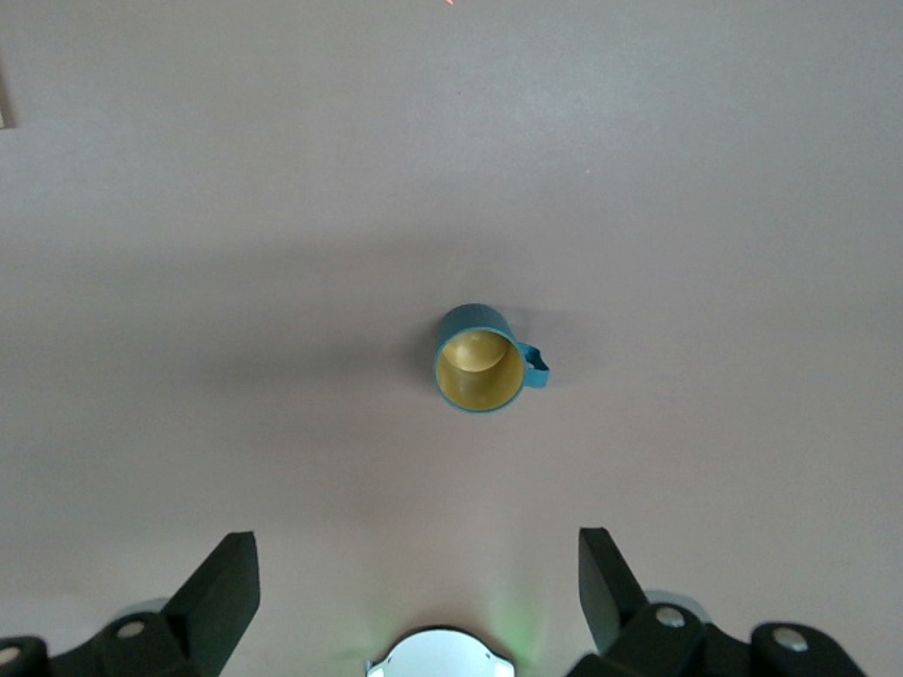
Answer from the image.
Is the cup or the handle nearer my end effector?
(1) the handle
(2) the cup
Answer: 1
